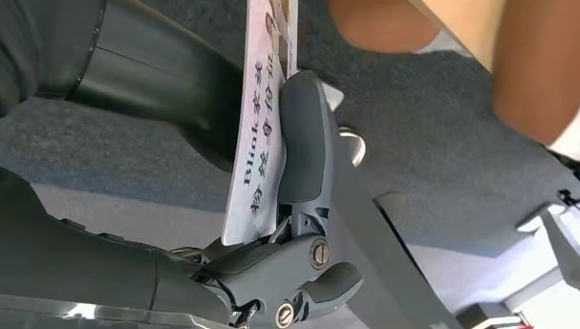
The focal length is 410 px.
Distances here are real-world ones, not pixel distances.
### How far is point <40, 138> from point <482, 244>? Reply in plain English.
The straight-line distance between point <40, 138> and point <482, 244> is 10.6 feet.

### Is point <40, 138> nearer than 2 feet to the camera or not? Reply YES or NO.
NO

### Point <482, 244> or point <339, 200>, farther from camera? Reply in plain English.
Of point <482, 244> and point <339, 200>, the one sitting further away is point <482, 244>.

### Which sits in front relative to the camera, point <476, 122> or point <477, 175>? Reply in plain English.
Of point <476, 122> and point <477, 175>, the one in front from the camera's view is point <476, 122>.

